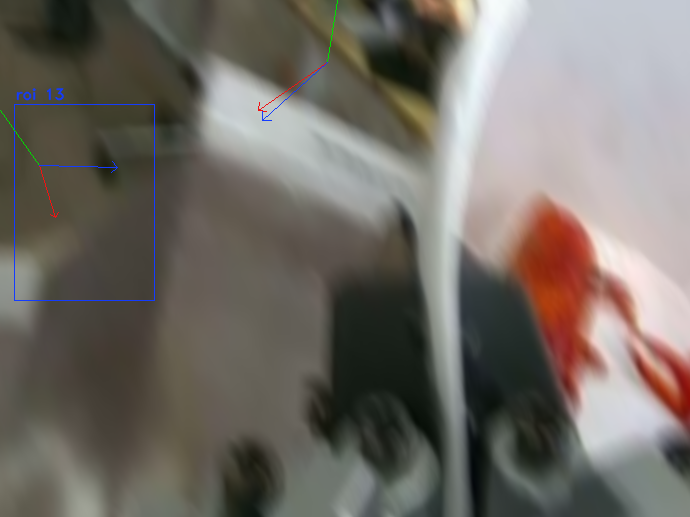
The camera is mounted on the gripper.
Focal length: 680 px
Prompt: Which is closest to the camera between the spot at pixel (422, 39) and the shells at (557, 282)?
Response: The shells at (557, 282).

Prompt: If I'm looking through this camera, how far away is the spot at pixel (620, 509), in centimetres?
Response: 8.0 centimetres.

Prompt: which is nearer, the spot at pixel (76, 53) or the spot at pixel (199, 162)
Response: The spot at pixel (199, 162).

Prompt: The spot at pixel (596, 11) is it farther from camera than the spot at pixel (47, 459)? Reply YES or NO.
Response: NO.

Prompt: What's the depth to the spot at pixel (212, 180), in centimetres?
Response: 34.7 centimetres.

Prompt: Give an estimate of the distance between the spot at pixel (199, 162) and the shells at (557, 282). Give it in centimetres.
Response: 20.7 centimetres.

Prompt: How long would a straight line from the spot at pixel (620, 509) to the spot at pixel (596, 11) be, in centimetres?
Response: 13.4 centimetres.

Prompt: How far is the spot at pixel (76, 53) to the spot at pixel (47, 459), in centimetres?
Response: 259.5 centimetres.

